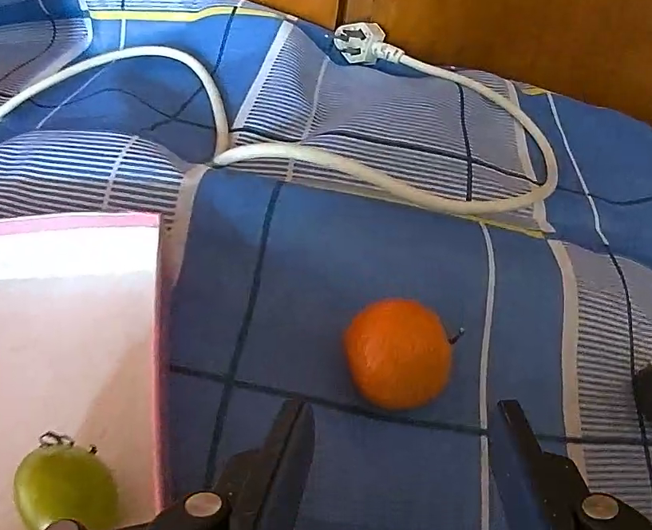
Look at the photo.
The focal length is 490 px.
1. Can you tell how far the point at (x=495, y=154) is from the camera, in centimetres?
26.4
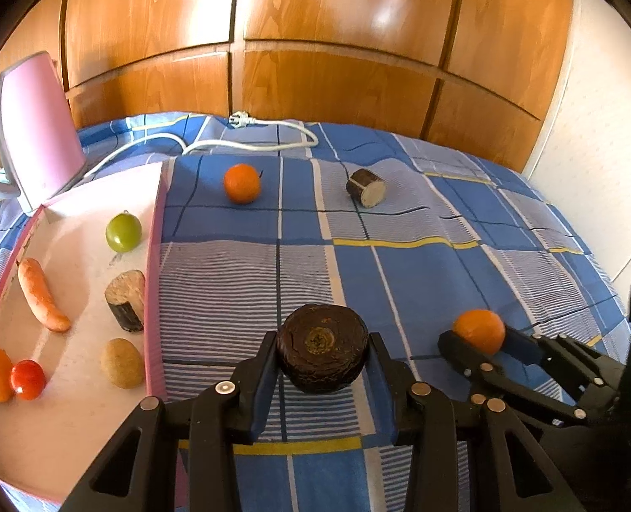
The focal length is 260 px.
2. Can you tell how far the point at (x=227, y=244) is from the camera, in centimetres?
19.9
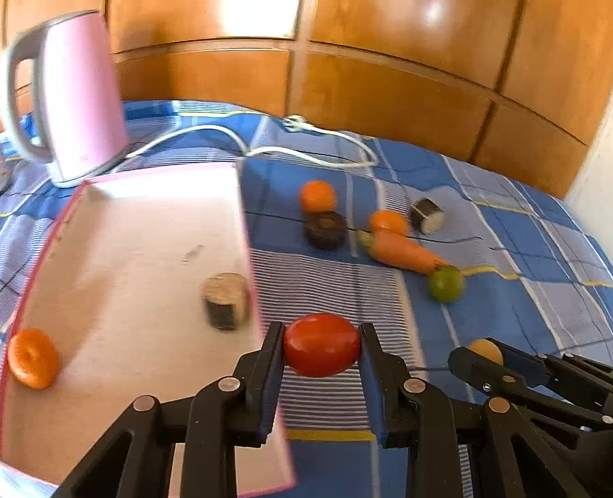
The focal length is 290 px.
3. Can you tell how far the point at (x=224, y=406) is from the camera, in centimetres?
6.9
